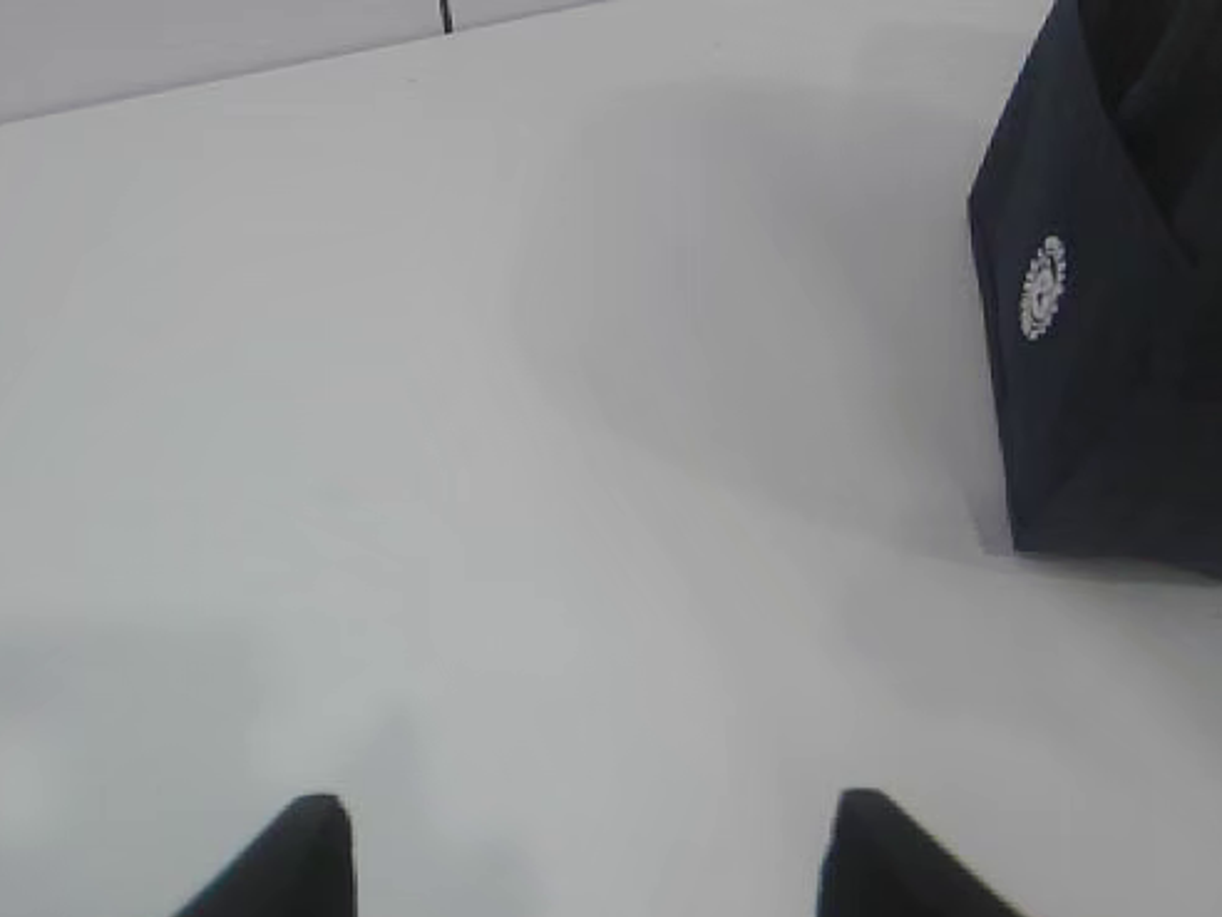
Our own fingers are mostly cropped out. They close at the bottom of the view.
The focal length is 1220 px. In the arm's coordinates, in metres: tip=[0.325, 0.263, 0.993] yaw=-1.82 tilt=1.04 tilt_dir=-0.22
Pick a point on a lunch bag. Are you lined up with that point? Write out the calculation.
Lunch bag: at (1195, 299)
Where the gripper would land if lowered straight down: below the image
Error right in the image ≈ 0.168 m
Error up in the image ≈ 0.220 m
Image right, in the arm's axes = (cos(yaw), sin(yaw)) = (cos(-1.82), sin(-1.82)) = (-0.247, -0.969)
Image up, in the arm's axes = (-sin(yaw), cos(yaw)) = (0.969, -0.247)
Move = error right × image right + error up × image up = 0.168 × (-0.247, -0.969) + 0.220 × (0.969, -0.247) = (0.172, -0.217) m
Goal = tip + move = (0.325, 0.263) + (0.172, -0.217) = (0.497, 0.046) m
Length of the move = √(0.172² + (-0.217)²) = 0.277 m
Lined up (within 0.02 m)? 0.277 ≥ 0.02, so no
